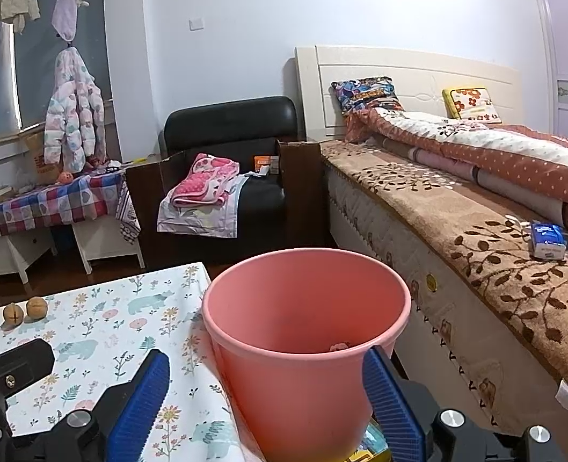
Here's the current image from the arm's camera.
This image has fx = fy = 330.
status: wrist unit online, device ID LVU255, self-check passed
Please determine how far apart the spot at (274,17) and the blue tissue pack @ (547,240) are.
2.071 meters.
Between the bin @ (302,336) and the spot at (341,360), which is further from where the shot was taken?
The bin @ (302,336).
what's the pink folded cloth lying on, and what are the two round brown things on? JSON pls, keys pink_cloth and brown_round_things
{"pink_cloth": "black chair", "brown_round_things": "table with the floral and animal print cover"}
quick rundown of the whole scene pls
It's a bedroom with a big pink tub in the middle, next to a table with a printed white cover. A bed with a brown leaf-patterned cover and a pale headboard runs along the right, and a black chair with cloths on it sits at the back. Clothes hang by the window on the left, and the gripper's fingers show along the bottom edge.
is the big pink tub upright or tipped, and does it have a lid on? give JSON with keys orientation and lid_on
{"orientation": "upright", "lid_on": false}
What's the distance from my viewpoint to the spot at (274,17)?
1.841 meters.
distance from camera to the bed @ (506,255)?
0.420 meters.
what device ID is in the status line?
LVU255
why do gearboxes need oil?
Oil cuts friction and wear between the gear teeth and helps carry heat away.
